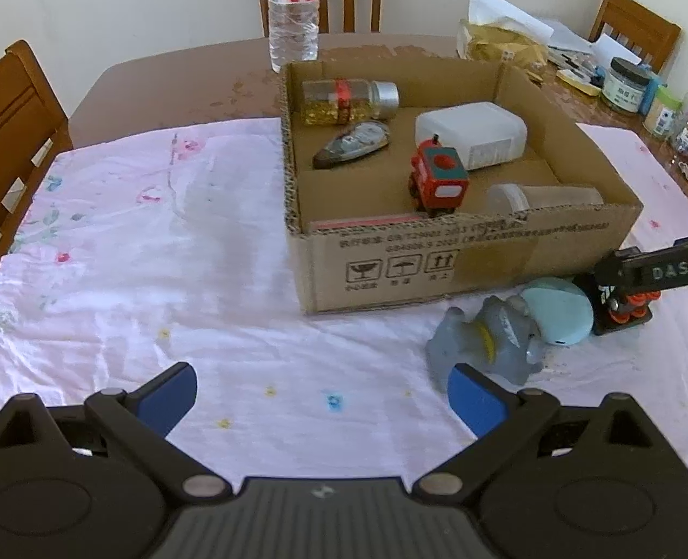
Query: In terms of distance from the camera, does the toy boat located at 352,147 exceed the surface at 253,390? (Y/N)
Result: Y.
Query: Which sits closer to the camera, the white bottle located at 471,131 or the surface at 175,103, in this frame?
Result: The white bottle located at 471,131.
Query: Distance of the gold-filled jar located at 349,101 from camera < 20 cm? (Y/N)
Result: N.
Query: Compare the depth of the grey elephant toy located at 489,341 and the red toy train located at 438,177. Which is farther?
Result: The red toy train.
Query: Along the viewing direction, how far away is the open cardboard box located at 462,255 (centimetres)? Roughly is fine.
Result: 24 cm.
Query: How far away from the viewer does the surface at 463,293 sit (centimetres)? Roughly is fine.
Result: 27 cm.
